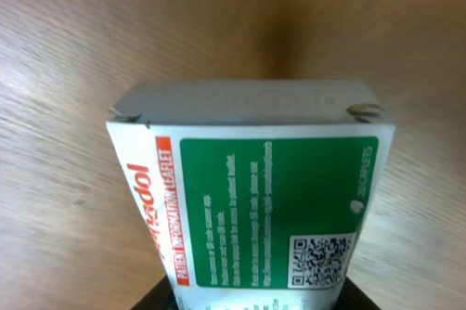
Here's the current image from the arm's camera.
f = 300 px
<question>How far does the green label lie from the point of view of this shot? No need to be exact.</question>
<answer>6 cm</answer>
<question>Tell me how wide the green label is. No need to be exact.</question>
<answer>3 cm</answer>
